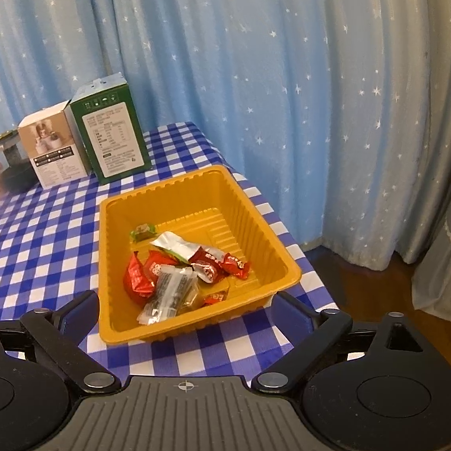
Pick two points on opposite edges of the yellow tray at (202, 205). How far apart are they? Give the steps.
Actual size ≈ 21.7 cm
Edge pixels: (99, 280), (269, 226)
Size in pixels = √((269 − 99)² + (280 − 226)²) = 178 px
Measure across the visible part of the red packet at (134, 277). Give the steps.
Actual size ≈ 5.2 cm
Edge pixels: (127, 264), (146, 301)
Size in pixels = √((146 − 127)² + (301 − 264)²) = 42 px
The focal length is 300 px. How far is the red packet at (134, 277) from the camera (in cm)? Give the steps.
Depth = focal length × actual size / size in pixels = 300 × 5.2 / 42 = 37.1 cm
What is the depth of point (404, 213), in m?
0.956
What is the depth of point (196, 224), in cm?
48.9
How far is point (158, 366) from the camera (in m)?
0.308
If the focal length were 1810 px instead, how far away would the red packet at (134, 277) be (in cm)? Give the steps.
Depth = focal length × actual size / size in pixels = 1810 × 5.2 / 42 = 224.1 cm
